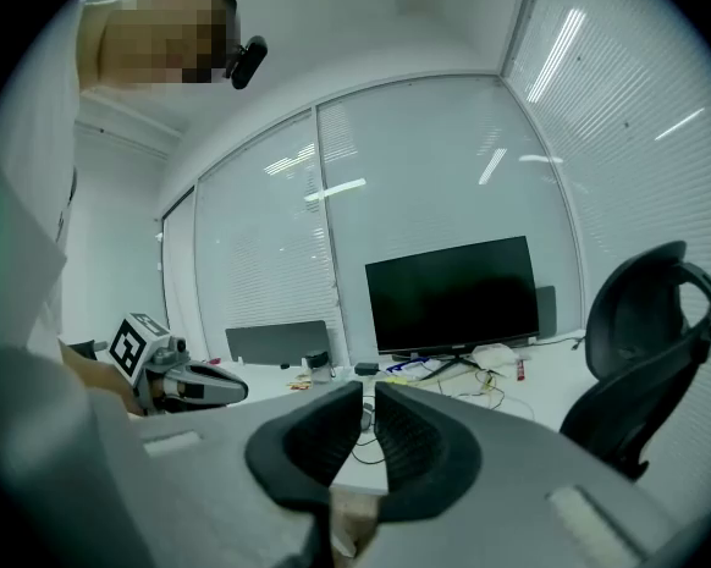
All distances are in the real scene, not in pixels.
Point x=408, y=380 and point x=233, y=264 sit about 1.274 m from each other.
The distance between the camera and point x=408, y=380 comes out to 0.595 m.
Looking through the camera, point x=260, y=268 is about 1.086 m away.
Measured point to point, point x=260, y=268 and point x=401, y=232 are 0.852 m apart.
